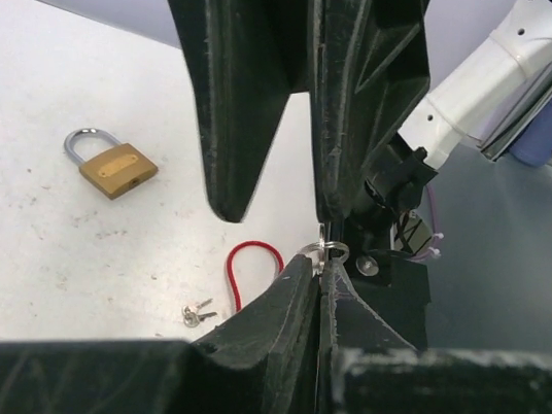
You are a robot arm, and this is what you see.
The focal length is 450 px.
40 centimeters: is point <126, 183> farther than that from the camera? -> yes
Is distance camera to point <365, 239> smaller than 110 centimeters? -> yes
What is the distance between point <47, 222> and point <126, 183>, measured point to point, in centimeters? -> 8.7 centimeters
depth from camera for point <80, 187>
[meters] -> 0.521 meters
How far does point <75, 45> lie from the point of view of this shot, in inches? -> 26.4 inches
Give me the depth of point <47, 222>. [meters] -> 0.485 meters
